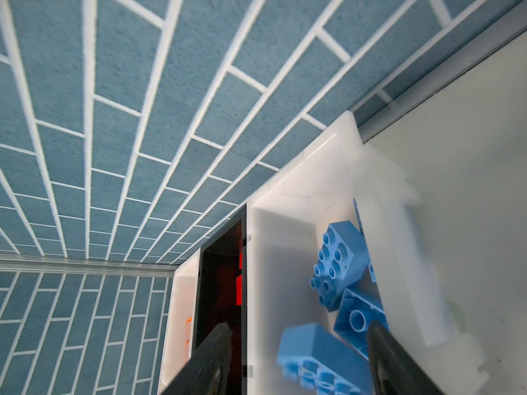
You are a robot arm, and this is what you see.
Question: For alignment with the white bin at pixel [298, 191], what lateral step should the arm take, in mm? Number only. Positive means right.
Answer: +3

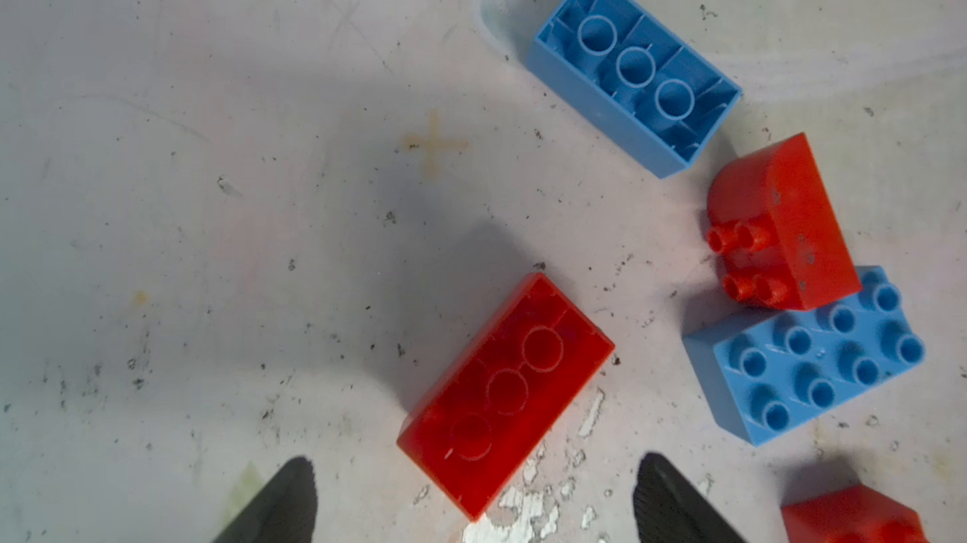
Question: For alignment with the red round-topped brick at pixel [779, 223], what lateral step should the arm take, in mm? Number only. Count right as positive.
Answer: +94

